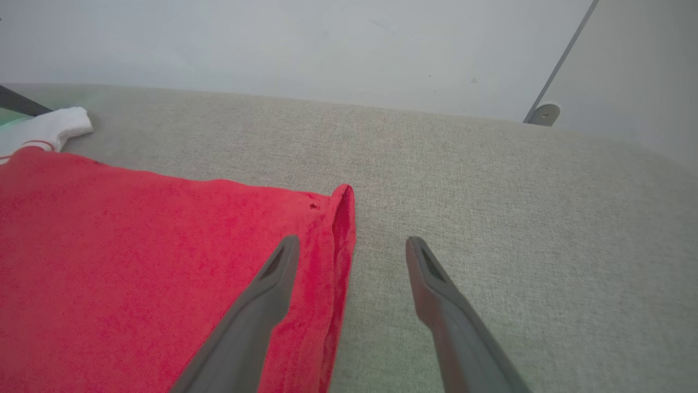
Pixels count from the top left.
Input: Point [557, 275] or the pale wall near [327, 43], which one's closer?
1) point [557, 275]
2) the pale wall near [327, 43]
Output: 1
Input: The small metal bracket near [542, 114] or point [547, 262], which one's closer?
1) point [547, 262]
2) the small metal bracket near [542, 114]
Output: 1
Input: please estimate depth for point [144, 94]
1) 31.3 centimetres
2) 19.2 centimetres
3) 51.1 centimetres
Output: 1
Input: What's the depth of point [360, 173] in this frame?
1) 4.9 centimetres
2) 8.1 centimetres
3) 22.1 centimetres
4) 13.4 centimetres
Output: 3
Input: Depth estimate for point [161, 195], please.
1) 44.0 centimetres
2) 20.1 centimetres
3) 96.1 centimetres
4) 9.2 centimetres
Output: 2
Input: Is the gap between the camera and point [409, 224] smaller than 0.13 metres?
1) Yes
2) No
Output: 2
